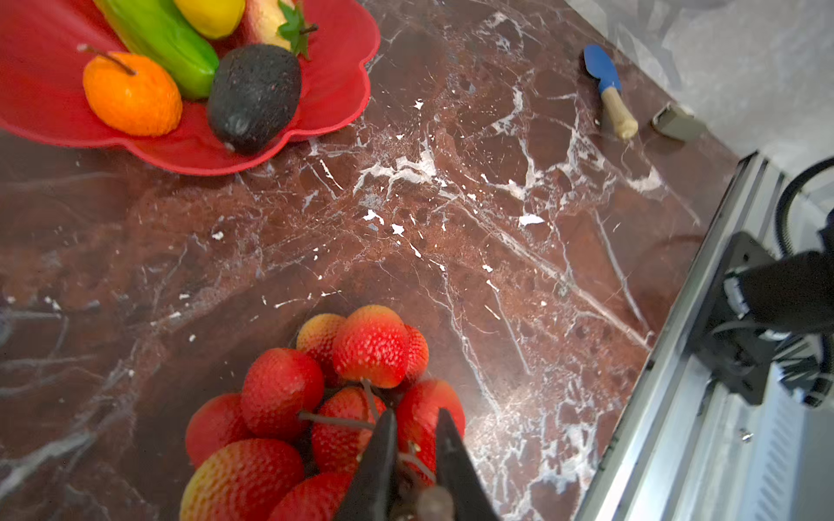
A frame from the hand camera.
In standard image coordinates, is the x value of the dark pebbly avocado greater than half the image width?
no
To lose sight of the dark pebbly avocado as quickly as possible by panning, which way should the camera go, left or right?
right
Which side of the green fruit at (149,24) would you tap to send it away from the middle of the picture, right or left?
right
